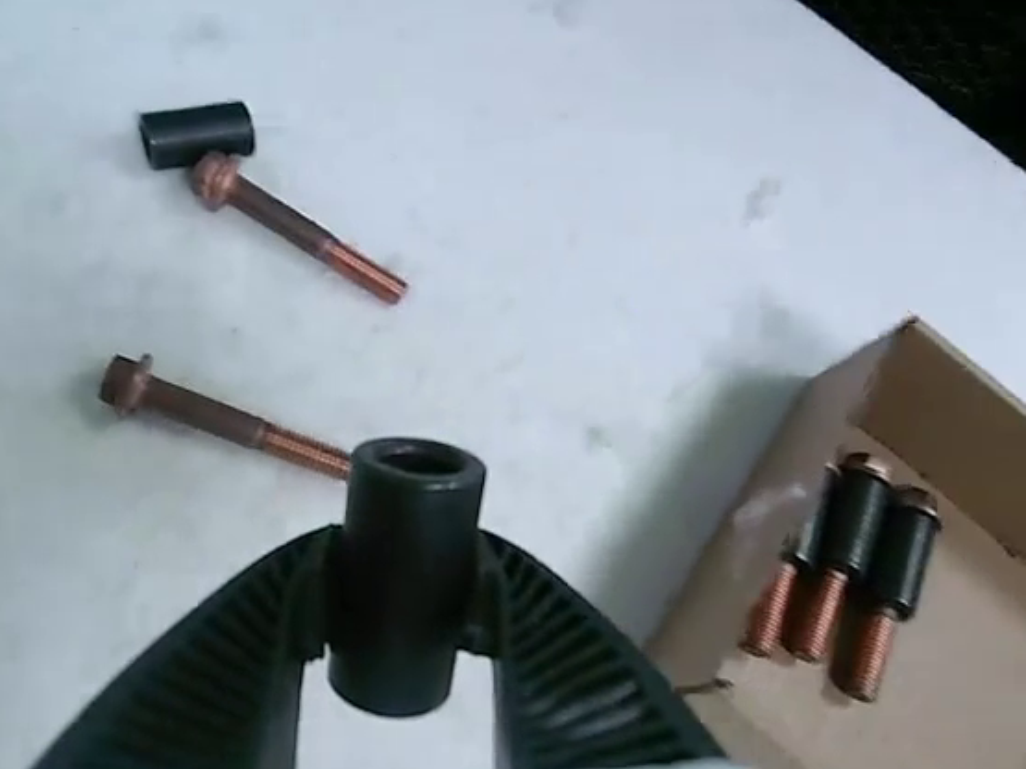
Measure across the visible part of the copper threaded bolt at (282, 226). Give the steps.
True span ≈ 7.1 cm
Edges: (197, 164), (380, 299)
Span in pixels = √((380 − 197)² + (299 − 164)²) = 227 px
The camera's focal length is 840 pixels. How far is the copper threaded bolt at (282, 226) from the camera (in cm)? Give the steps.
Depth = focal length × true span ÷ span in pixels = 840 × 7.1 ÷ 227 = 26.3 cm
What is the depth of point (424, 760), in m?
0.228
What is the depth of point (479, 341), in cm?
28.0
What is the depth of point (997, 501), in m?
0.287
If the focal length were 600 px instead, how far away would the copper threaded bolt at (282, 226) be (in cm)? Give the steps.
Depth = focal length × true span ÷ span in pixels = 600 × 7.1 ÷ 227 = 18.8 cm
